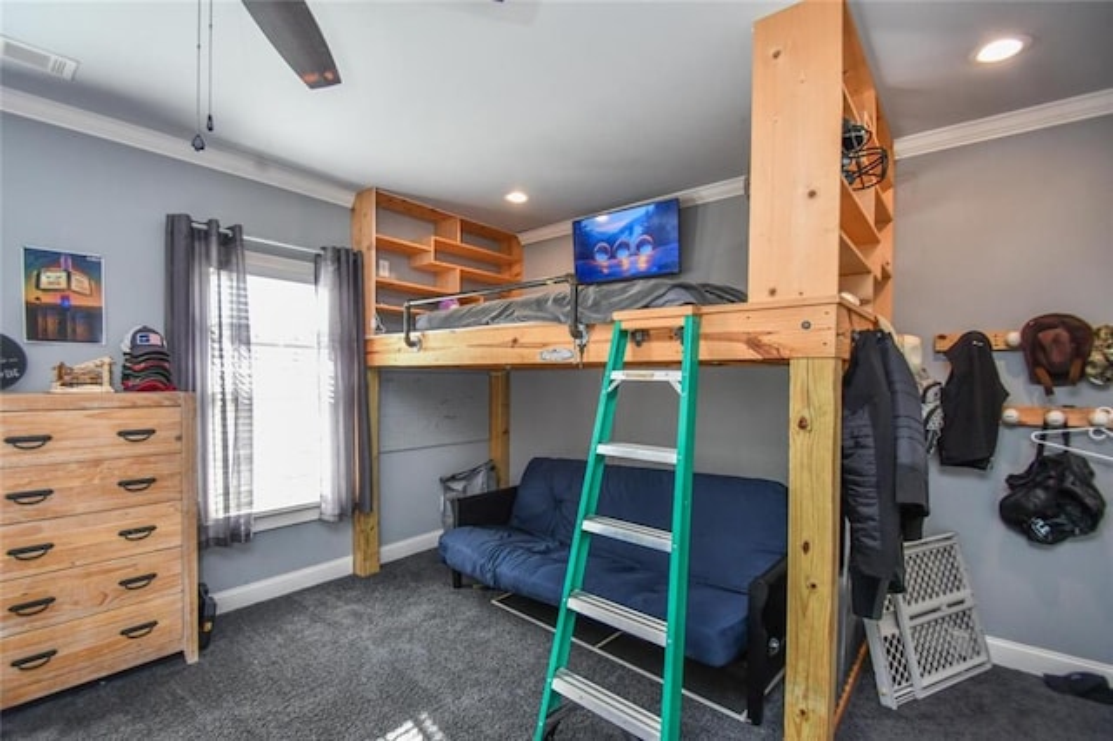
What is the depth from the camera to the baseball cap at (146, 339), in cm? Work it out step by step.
Edges: (120, 343), (167, 343)
Real size across the line of sight ≈ 23.2 cm
Apparent size = 167 - 120 = 47 px
Focal length ≈ 500 px
Depth = focal length * real size / apparent size = 500 * 23.2 / 47 = 246.8 cm
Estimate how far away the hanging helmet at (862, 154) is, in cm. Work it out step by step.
Edges: (859, 122), (859, 190)
Real size across the line of sight ≈ 26.7 cm
Apparent size = 190 - 122 = 68 px
Depth = focal length * real size / apparent size = 500 * 26.7 / 68 = 196.3 cm
